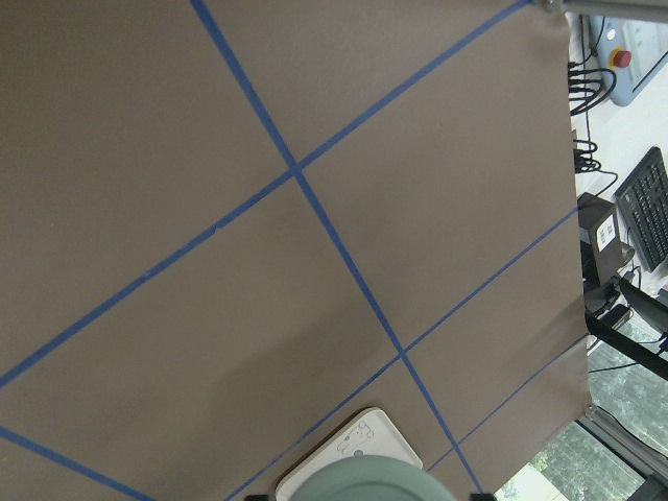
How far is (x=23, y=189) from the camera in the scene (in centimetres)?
39.0

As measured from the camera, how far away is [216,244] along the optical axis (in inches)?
19.87

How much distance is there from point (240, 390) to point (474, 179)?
42.1 cm

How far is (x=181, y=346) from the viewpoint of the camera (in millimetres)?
544

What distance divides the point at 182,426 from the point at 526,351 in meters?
0.704

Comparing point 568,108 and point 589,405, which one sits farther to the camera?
point 589,405

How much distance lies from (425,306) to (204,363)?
0.343m

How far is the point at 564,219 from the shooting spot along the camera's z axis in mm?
829

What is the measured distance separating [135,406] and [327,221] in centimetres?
30.4

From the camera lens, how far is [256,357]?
2.007ft

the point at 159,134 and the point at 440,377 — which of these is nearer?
the point at 159,134

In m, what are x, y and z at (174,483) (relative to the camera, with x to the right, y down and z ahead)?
(-0.212, 0.309, 0.646)

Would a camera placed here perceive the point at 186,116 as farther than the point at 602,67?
No

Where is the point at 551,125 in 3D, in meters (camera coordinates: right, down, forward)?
(0.311, -0.181, 0.693)

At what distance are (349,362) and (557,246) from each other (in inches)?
17.30

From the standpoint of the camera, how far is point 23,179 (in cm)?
38.6

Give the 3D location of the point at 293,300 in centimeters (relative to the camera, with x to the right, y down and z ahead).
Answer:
(-4.9, 5.9, 59.8)

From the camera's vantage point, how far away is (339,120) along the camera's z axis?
510 millimetres

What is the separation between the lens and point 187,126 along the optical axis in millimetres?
433

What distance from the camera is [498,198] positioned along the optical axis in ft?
2.330

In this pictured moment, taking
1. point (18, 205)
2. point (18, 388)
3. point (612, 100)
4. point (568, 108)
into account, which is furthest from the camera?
point (612, 100)

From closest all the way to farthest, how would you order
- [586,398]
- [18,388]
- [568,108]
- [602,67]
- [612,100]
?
[18,388] → [568,108] → [602,67] → [612,100] → [586,398]

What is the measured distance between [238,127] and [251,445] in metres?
0.456
